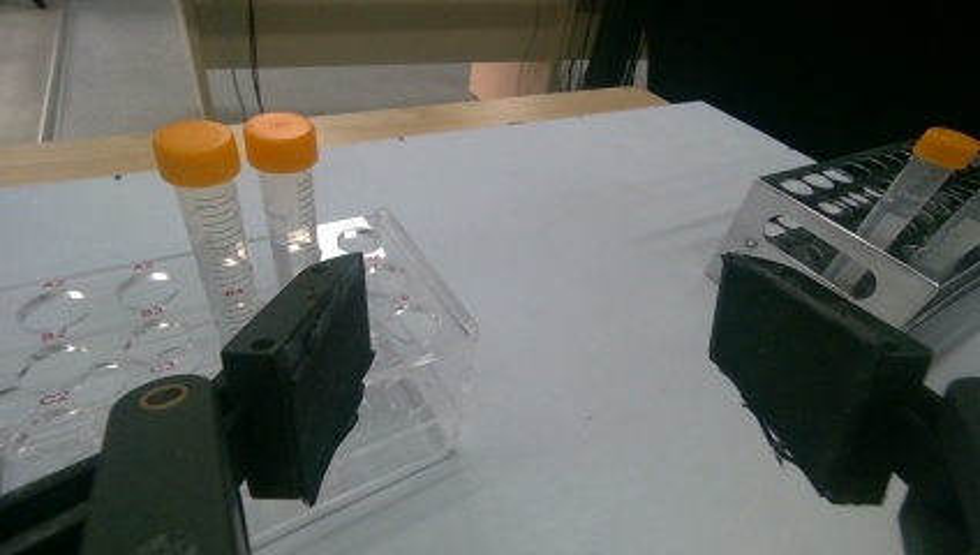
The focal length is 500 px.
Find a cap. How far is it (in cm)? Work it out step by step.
Location: (944, 146)
Opposite edges: (940, 165), (952, 130)
Size in the image = sqrt((952 - 940)^2 + (165 - 130)^2) = 37 px
Actual size ≈ 1.7 cm
Distance from the camera = focal length * actual size / size in the image = 500 * 1.7 / 37 = 23.0 cm
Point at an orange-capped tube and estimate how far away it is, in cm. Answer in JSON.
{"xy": [280, 132], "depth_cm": 14.9}
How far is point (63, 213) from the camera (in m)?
0.288
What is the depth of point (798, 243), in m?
0.289
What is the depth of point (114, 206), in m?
0.299
